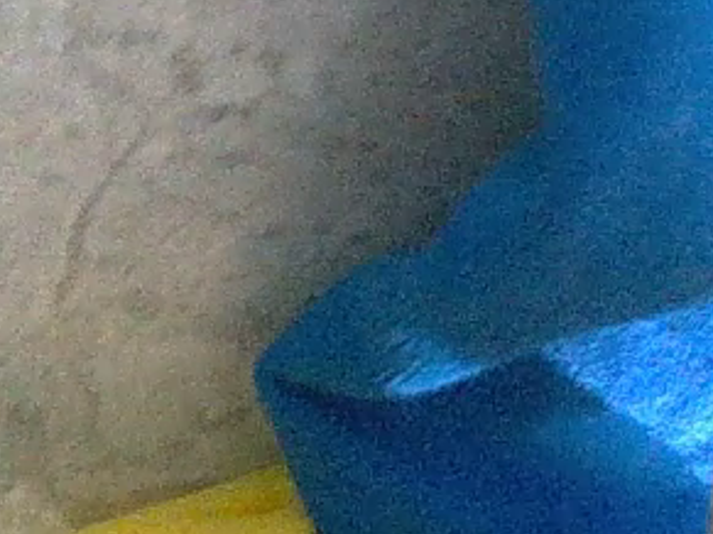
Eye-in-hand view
(1) please estimate depth for point column 118, row 385
Solution: 8.0 cm.
(2) please estimate depth for point column 388, row 469
Solution: 7.8 cm.
(3) please estimate depth for point column 182, row 331
Solution: 7.9 cm.
(4) please estimate depth for point column 145, row 461
Solution: 8.6 cm.
(5) please estimate depth for point column 694, row 241
Solution: 7.2 cm.
(6) please estimate depth for point column 309, row 37
Solution: 6.8 cm.
(7) What's the distance between point column 324, row 373 and point column 118, row 385?
Solution: 1.6 cm.
(8) distance from point column 388, row 469 to point column 182, row 331?
Solution: 1.9 cm.
